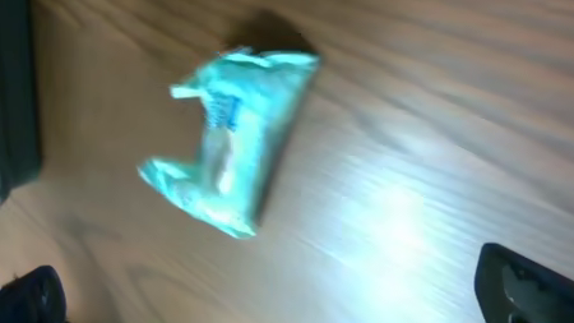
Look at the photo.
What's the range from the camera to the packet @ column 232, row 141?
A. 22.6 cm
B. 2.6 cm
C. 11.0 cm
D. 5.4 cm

A.

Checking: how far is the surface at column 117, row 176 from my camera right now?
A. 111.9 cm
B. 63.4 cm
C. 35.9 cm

C.

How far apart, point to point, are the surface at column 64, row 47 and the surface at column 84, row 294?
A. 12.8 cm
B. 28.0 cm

B.

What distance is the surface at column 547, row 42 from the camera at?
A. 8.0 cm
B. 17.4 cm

B.

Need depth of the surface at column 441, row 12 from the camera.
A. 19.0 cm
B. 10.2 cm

A.

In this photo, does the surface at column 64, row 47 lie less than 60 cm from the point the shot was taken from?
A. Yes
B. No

A.

